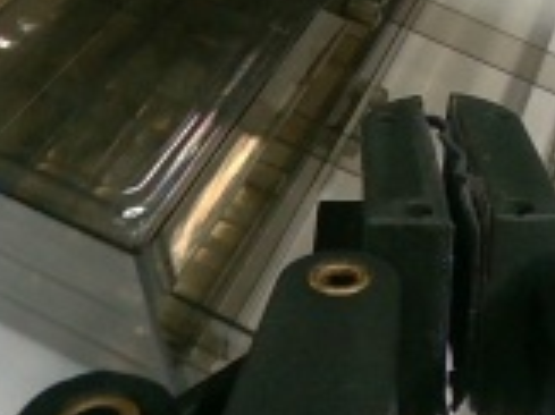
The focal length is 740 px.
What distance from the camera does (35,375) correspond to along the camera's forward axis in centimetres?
24.4

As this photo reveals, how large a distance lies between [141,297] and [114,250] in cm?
2.0

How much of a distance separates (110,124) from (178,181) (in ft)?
0.409

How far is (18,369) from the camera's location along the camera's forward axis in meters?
0.245

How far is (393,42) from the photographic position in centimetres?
25.3

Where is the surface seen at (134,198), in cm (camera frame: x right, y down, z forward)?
(-2.8, -0.2, 15.3)

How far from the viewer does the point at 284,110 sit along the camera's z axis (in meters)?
0.196

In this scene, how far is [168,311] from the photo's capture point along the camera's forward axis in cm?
18.0

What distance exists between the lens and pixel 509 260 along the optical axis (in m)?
0.075

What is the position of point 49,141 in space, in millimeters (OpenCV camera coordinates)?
(-79, -24, 270)

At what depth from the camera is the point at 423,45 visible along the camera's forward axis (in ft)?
1.020

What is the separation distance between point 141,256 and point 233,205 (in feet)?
0.142

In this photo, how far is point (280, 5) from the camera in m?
0.185

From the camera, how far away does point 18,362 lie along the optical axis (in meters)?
0.246

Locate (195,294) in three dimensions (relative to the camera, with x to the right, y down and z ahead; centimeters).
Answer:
(-2.0, 2.1, 19.1)
